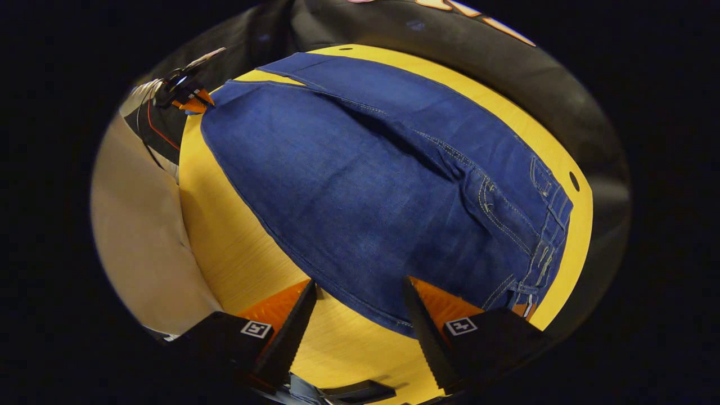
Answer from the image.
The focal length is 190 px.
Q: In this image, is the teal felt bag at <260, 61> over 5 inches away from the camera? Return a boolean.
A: Not in view
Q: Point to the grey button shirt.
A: Not in view
